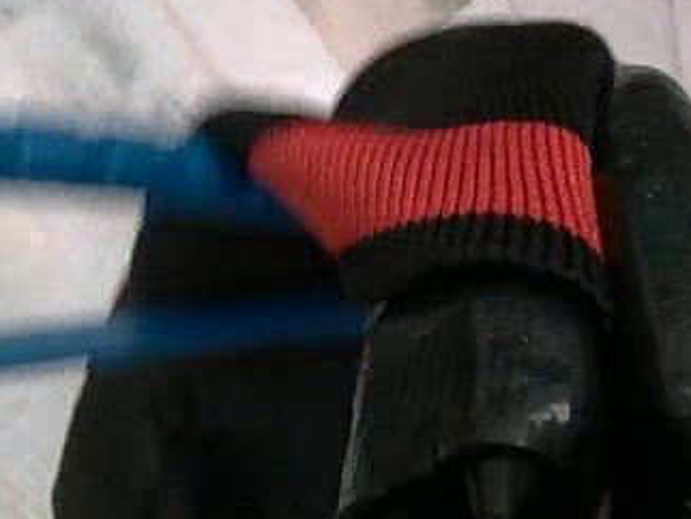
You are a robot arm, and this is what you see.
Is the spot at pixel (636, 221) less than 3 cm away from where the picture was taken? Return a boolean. False
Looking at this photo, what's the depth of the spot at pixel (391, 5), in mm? Close to 948 mm.
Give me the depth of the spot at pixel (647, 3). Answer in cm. It's roughly 102.3 cm from the lens.
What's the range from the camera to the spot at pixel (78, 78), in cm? The depth is 85.9 cm.
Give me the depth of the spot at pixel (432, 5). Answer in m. Roughly 0.958 m.
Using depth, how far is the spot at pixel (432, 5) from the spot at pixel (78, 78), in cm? About 38.3 cm.
